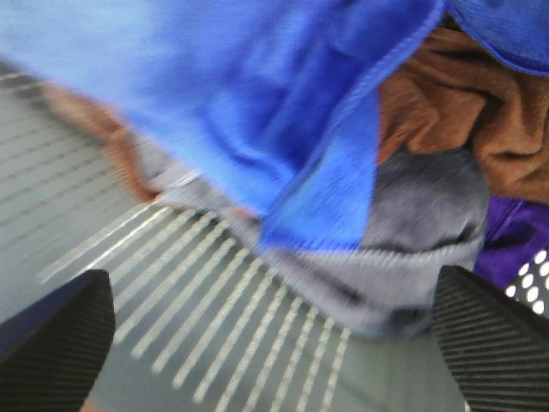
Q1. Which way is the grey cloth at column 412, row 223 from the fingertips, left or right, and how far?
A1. Right by 6 cm.

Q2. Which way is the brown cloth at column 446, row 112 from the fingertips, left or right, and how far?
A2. Right by 8 cm.

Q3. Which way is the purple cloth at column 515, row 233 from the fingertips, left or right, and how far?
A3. Right by 13 cm.

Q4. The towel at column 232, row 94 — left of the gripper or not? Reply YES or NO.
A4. YES.

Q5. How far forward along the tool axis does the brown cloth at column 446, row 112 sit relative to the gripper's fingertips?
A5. About 9 cm.

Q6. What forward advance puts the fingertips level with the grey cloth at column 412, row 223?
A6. About 7 cm.

